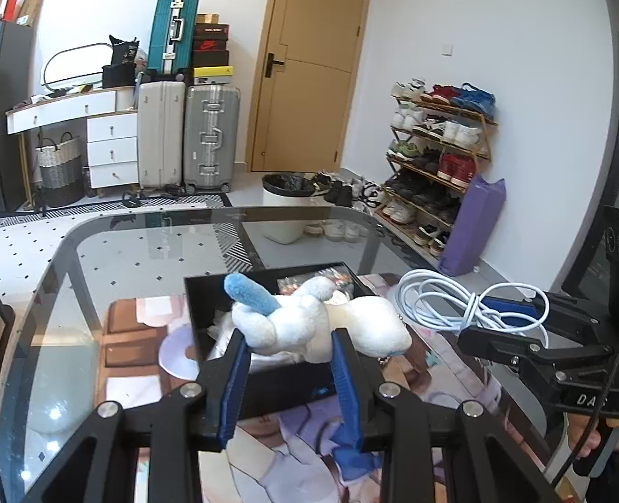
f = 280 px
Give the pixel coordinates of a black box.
x=293, y=390
